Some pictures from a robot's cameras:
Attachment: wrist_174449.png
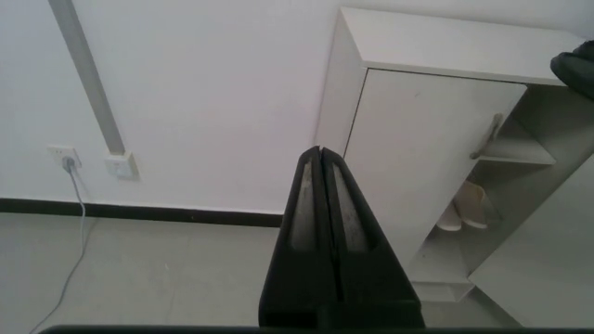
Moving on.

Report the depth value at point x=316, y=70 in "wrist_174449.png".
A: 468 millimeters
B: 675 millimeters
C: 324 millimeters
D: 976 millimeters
B
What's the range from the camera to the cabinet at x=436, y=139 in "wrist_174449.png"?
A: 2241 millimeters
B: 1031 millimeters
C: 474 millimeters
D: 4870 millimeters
C
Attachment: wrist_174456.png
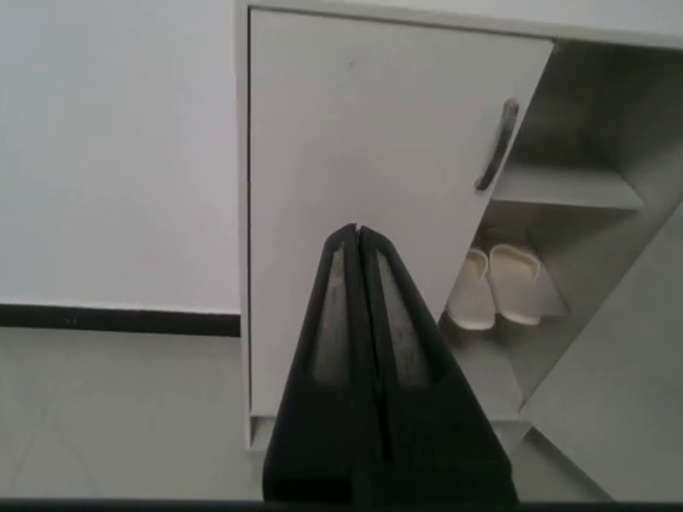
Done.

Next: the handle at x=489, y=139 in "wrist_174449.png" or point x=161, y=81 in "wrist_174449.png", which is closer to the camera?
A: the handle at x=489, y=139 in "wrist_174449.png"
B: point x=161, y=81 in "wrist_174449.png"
A
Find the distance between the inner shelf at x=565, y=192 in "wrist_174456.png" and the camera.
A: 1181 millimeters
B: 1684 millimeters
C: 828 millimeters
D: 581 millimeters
D
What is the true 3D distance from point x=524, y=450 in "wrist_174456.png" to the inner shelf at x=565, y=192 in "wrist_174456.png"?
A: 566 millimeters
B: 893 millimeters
A
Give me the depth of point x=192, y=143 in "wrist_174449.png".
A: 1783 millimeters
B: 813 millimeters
B
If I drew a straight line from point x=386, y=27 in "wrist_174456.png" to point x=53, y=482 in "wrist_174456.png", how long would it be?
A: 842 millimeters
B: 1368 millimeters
A
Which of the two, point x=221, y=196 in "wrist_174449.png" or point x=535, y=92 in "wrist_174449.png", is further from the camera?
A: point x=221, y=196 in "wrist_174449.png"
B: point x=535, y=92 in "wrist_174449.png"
A
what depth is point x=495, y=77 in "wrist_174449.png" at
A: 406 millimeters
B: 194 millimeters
A
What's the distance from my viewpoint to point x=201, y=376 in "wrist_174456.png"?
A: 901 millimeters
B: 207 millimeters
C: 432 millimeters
A
